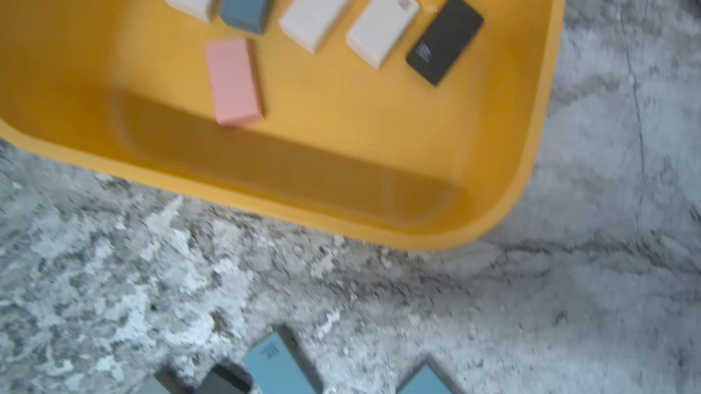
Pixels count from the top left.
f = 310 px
width of the pink eraser seen at <234, 89> less than 0.037 m? yep
To be placed on the shallow yellow plastic tub seen at <379, 158>, does the white eraser seen at <382, 23> have to go down or up in the frame? down
If the robot picked up the white eraser seen at <382, 23>, which horizontal direction would it need to carry it to reach the pink eraser seen at <234, 89>? left
The shallow yellow plastic tub seen at <379, 158> stays where it is. Does the pink eraser seen at <234, 89> need to be moved left or right to reach it? right
In the image, is the white eraser seen at <382, 23> down or up with respect to the pink eraser seen at <234, 89>? up
